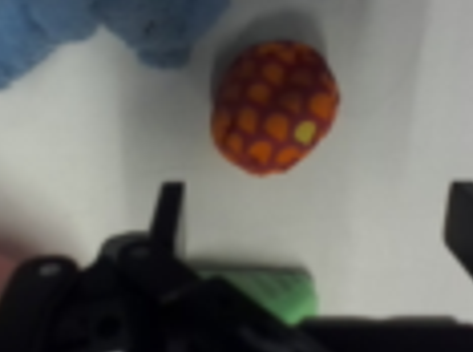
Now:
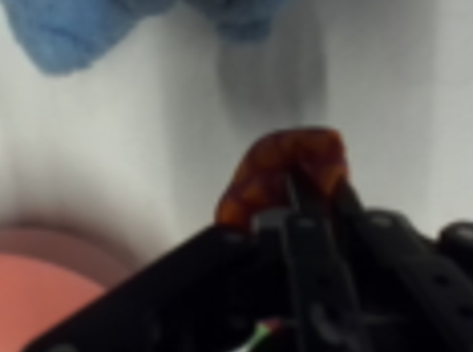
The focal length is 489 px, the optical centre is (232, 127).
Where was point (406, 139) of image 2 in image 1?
[313, 165]
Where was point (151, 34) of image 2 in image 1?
[72, 58]
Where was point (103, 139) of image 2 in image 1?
[22, 154]
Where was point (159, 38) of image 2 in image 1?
[83, 60]
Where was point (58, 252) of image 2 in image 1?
out of view
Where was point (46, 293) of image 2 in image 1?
out of view
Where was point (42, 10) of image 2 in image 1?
out of view
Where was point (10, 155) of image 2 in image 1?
out of view
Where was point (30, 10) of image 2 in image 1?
out of view
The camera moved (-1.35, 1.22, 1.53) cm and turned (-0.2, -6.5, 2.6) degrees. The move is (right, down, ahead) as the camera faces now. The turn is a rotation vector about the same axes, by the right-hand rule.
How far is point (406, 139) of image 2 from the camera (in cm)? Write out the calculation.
Same point in image 1: (313, 165)
Lens distortion: small
With the camera's turn undone = (313, 165) rotated by (0.2, 6.5, -2.6) degrees = (373, 159)
Parallax in x = 373 - 406 = -33 px
Pixels from centre = 373 - 232 = 141 px
Depth = (focal length * move right - pixels from centre * move ahead) / parallax = (489 * (-1.35) - 141 * 1.53) / (-33) = (-660.15 - 215.73) / (-33) = -875.88 / (-33) = 26.5 cm
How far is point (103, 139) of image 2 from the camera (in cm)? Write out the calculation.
Same point in image 1: (22, 154)
Lens distortion: small
With the camera's turn undone = (22, 154) rotated by (0.2, 6.5, -2.6) degrees = (86, 159)
Parallax in y = 159 - 139 = 20 px
Pixels from centre = 159 - 127 = 32 px
Depth = (focal length * move down - pixels from centre * move ahead) / parallax = (489 * 1.22 - 32 * 1.53) / 20 = (596.58 - 48.96) / 20 = 547.62 / 20 = 27.4 cm
